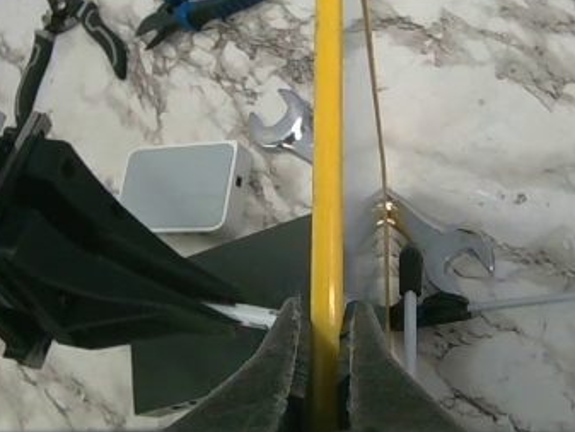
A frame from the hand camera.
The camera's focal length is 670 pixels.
How far is the surface at (277, 72) beyond the surface at (84, 229) as seen from the camera?
Options: 124 centimeters | 23 centimeters | 40 centimeters | 71 centimeters

23 centimeters

Find the distance between the surface at (297, 198) and the surface at (464, 62).
Options: 36 centimeters | 15 centimeters | 23 centimeters

15 centimeters

Could you estimate how far the surface at (69, 67) is from the camera?
Options: 117 centimeters | 65 centimeters | 210 centimeters

65 centimeters

From the camera, how far is the surface at (297, 198)?
Options: 96 centimeters | 48 centimeters

48 centimeters

Depth of the surface at (166, 378) from the viewer?
Options: 135 centimeters | 232 centimeters | 46 centimeters | 79 centimeters

46 centimeters

Pick the farther one: the surface at (311, 23) or the surface at (464, 62).
Options: the surface at (311, 23) | the surface at (464, 62)

the surface at (311, 23)

What is the distance between the surface at (311, 23) and the surface at (84, 229), measured point to point?
Options: 7 centimeters | 63 centimeters | 30 centimeters | 14 centimeters

30 centimeters

